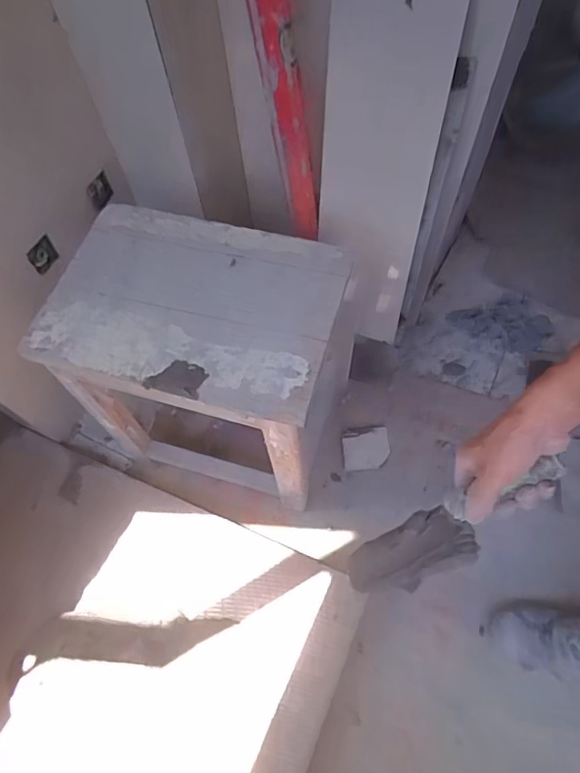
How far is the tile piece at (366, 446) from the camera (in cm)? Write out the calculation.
Edge pixels: (342, 449), (390, 449)
Physical size ~ 9.5 cm
Size in pixels = 390 - 342 = 48 px
Focal length ~ 490 px
Depth = focal length * physical size / size in pixels = 490 * 9.5 / 48 = 97.0 cm
